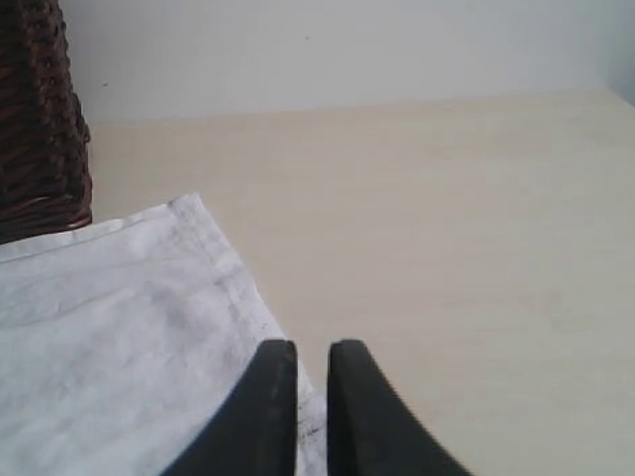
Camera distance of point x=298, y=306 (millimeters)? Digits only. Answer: 448
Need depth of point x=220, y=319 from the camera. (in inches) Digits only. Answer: 17
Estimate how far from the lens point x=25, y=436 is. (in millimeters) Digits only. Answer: 352
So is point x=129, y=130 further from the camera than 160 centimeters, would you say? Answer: No.
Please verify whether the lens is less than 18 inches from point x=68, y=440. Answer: Yes.
